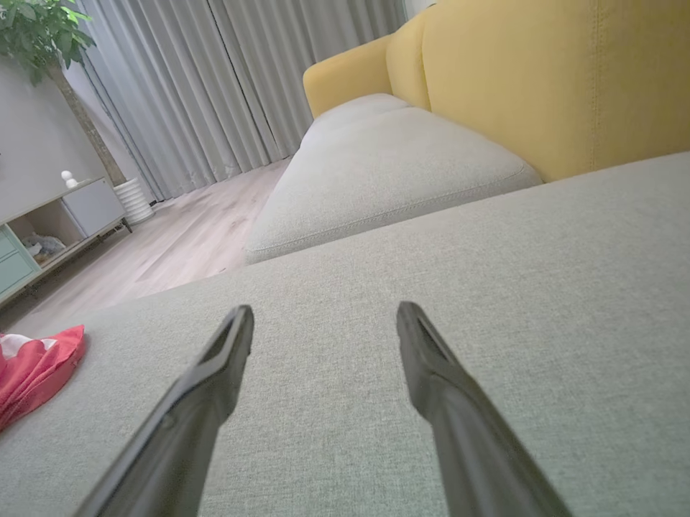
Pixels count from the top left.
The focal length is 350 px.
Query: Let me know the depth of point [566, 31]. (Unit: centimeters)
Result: The depth is 51.9 cm.
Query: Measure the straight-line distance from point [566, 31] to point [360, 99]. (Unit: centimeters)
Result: ~216.8 cm
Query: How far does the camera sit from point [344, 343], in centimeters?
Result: Close to 26.3 cm.
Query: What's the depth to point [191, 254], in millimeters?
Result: Depth: 1923 mm.
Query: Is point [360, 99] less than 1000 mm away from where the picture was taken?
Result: nope
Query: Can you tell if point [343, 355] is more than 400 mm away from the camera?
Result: nope
